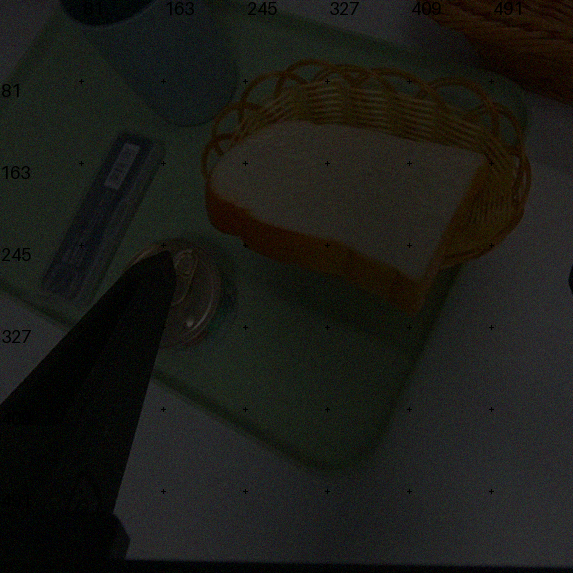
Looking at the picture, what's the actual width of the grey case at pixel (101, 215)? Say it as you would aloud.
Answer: four centimetres
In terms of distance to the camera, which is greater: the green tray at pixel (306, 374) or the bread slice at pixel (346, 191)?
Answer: the green tray
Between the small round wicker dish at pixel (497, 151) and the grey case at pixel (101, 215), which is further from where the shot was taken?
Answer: the grey case
